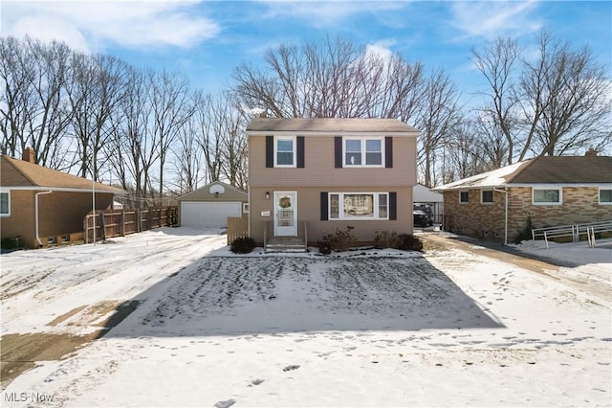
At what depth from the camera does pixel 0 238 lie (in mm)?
15906

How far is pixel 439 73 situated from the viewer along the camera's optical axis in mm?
34344

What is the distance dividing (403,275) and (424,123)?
2771 cm

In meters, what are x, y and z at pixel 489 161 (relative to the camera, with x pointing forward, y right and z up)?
(37.47, 19.41, 4.51)

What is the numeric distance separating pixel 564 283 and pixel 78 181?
76.7ft

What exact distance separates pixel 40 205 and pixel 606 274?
73.0 feet

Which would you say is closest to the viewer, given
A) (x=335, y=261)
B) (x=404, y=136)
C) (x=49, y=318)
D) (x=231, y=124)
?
(x=49, y=318)

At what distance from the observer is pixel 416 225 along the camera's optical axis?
2702 cm

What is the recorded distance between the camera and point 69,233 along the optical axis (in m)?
18.3

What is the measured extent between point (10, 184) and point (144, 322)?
14103 mm

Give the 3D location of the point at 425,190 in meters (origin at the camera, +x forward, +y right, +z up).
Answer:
(30.91, 10.41, 1.21)

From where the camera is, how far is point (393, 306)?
7.91 meters

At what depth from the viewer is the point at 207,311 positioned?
7551 mm

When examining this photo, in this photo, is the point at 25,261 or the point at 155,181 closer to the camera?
the point at 25,261

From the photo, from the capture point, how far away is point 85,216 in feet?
59.9

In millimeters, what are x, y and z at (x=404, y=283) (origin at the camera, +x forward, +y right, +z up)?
(9805, 2719, -2188)

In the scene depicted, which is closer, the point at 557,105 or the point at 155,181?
the point at 557,105

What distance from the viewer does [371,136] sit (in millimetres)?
15352

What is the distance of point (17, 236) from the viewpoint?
16.0m

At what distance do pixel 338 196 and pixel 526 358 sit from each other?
1099cm

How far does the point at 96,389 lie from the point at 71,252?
12984 mm

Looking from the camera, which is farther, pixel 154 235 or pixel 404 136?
pixel 154 235

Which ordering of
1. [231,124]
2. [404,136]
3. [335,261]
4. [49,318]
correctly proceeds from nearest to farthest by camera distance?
[49,318]
[335,261]
[404,136]
[231,124]
